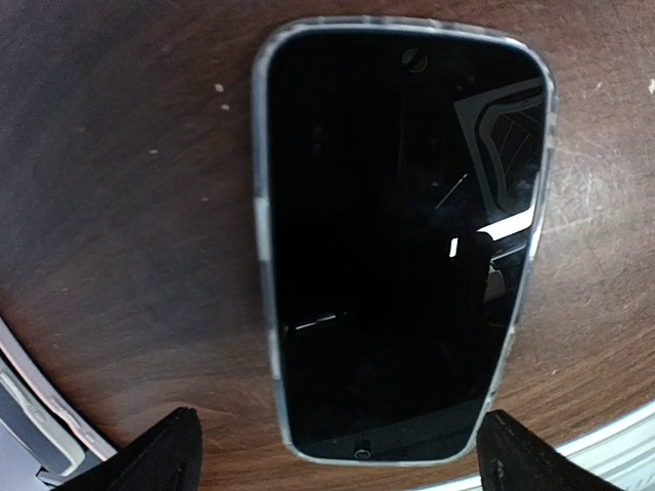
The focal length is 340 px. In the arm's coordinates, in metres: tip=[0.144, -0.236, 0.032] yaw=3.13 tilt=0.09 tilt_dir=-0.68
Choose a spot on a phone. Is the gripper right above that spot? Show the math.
Phone: pixel (403, 130)
Spot straight below the gripper: (344, 394)
Gap right in the picture ≈ 0.014 m
Gap up in the picture ≈ 0.082 m
Picture right, in the arm's axes = (cos(yaw), sin(yaw)) = (cos(3.13), sin(3.13)) = (-1.000, 0.012)
Picture up, in the arm's axes = (-sin(yaw), cos(yaw)) = (-0.012, -1.000)
Move = gap right × picture right + gap up × picture up = 0.014 × (-1.000, 0.012) + 0.082 × (-0.012, -1.000) = (-0.015, -0.082) m
Goal = tip + move = (0.144, -0.236) + (-0.015, -0.082) = (0.129, -0.318) m
Length of the move = √((-0.015)² + (-0.082)²) = 0.083 m
Lined up (within 0.02 m)? 0.083 ≥ 0.02, so no
